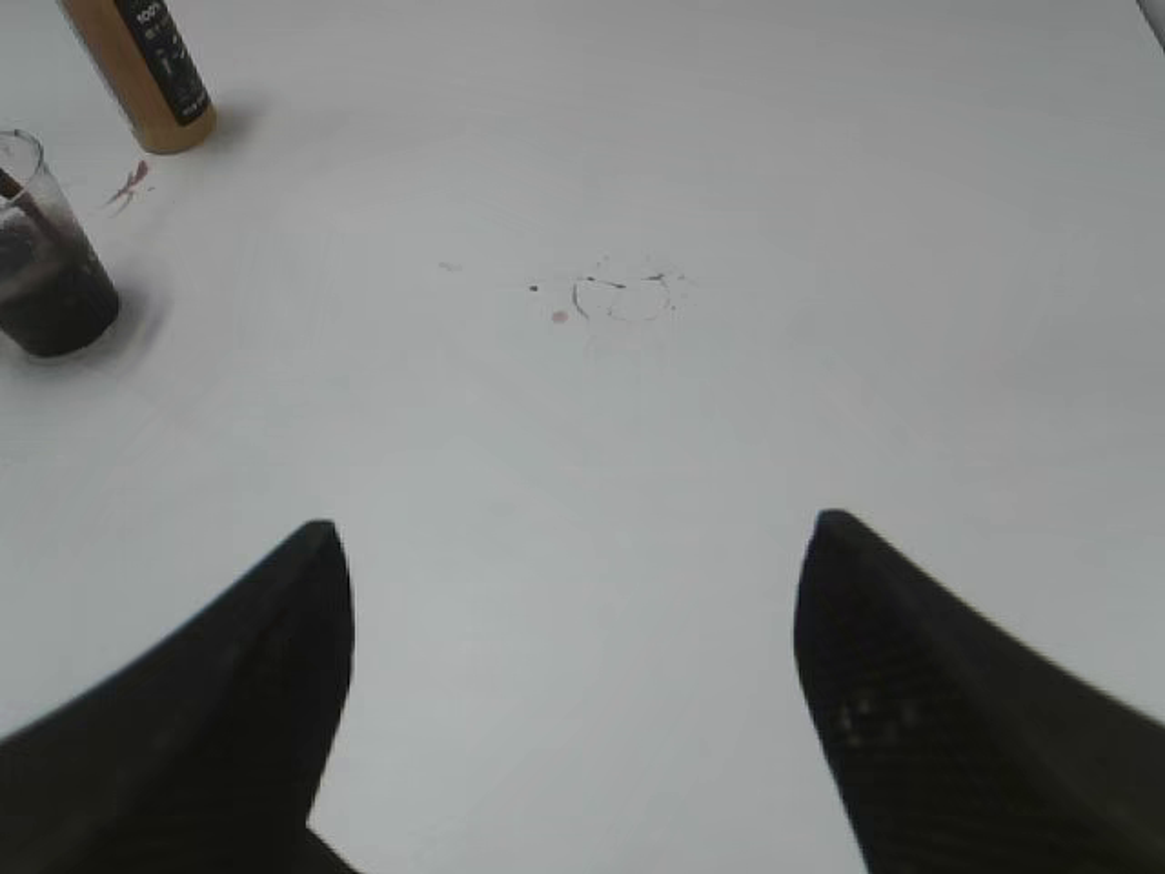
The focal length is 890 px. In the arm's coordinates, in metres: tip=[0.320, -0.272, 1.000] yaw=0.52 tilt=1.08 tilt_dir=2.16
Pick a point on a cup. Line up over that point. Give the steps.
Cup: pixel (46, 246)
Where the gripper would land: below the image
Offset right in the image ≈ -0.257 m
Offset up in the image ≈ 0.258 m
Image right, in the arm's axes = (cos(yaw), sin(yaw)) = (cos(0.52), sin(0.52)) = (0.868, 0.497)
Image up, in the arm's axes = (-sin(yaw), cos(yaw)) = (-0.497, 0.868)
Move = offset right × image right + offset up × image up = -0.257 × (0.868, 0.497) + 0.258 × (-0.497, 0.868) = (-0.351, 0.096) m
Goal = tip + move = (0.320, -0.272) + (-0.351, 0.096) = (-0.031, -0.176) m
Length of the move = √((-0.351)² + 0.096²) = 0.364 m
Lined up before the move (within 0.02 m)? 0.364 ≥ 0.02, so no
